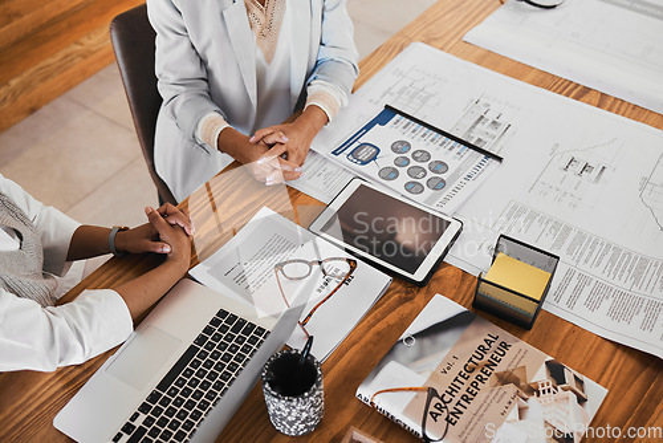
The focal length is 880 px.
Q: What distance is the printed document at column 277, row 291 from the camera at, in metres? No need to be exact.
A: 1.44 metres.
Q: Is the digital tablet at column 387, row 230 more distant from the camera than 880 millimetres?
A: Yep.
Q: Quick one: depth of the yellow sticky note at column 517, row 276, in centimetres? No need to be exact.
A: 139 centimetres.
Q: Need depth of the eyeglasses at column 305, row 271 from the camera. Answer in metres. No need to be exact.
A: 1.47 metres.
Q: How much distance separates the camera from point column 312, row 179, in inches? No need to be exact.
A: 64 inches.
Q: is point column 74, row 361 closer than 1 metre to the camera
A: Nope.
